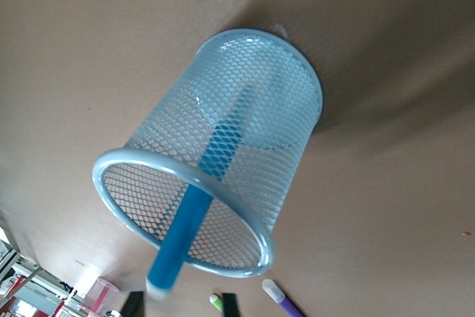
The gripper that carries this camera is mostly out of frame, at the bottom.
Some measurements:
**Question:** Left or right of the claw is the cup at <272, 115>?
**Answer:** right

